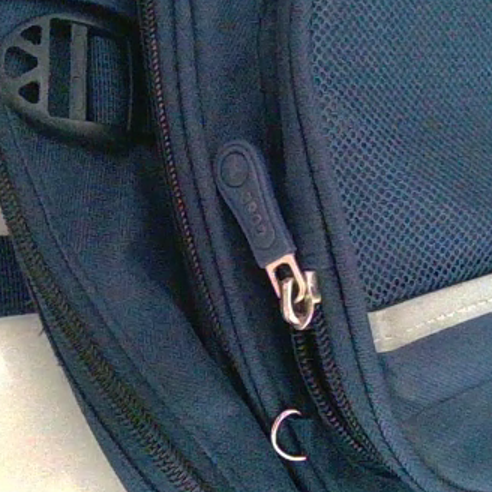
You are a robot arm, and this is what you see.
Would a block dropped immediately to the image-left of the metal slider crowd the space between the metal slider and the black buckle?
yes
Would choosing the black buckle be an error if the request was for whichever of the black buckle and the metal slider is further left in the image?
no
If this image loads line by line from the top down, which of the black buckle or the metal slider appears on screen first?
the black buckle
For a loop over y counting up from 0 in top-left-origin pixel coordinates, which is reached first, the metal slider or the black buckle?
the black buckle
